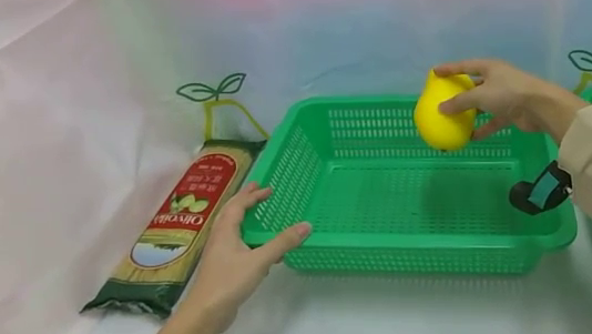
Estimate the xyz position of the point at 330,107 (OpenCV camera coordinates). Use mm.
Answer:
(41, -84, 681)

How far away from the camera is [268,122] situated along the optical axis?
0.782 metres

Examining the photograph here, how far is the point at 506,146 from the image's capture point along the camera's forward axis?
65.8cm

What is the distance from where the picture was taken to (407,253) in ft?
1.912

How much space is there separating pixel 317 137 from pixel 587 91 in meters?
0.359

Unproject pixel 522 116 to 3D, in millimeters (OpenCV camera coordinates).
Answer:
(191, -44, 422)

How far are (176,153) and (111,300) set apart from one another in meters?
0.218

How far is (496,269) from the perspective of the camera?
1.763ft

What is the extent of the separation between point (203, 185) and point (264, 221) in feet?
0.502

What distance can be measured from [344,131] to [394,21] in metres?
0.187

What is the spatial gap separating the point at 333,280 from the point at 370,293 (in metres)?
0.044

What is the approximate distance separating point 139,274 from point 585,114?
495 mm

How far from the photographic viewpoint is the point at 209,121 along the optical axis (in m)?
0.805

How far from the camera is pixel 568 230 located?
44.8 centimetres

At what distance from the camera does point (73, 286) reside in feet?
2.027

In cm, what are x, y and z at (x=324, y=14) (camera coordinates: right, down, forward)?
(2.9, -20.4, 62.4)

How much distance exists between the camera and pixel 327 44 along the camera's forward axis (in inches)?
25.78

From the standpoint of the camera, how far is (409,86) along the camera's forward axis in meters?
0.666
